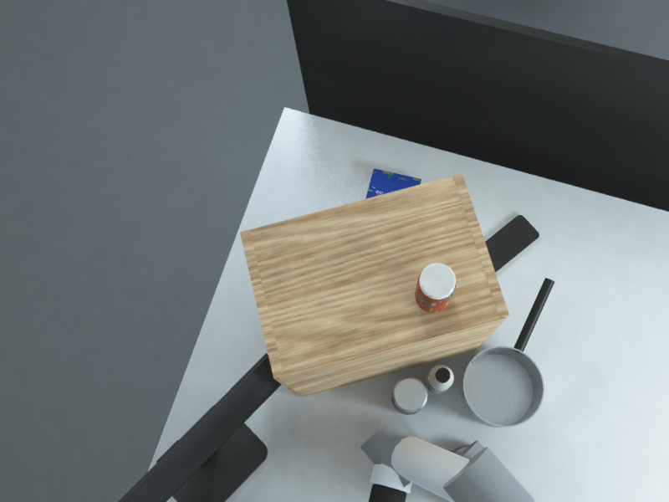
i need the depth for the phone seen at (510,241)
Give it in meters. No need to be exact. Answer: Around 1.7 m
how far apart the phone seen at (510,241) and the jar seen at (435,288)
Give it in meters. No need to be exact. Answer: Around 0.6 m
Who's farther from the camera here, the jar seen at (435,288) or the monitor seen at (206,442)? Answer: The monitor
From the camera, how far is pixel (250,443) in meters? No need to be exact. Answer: Around 1.6 m
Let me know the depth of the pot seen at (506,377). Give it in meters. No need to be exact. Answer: Around 1.6 m
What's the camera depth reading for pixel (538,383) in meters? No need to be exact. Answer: Around 1.5 m
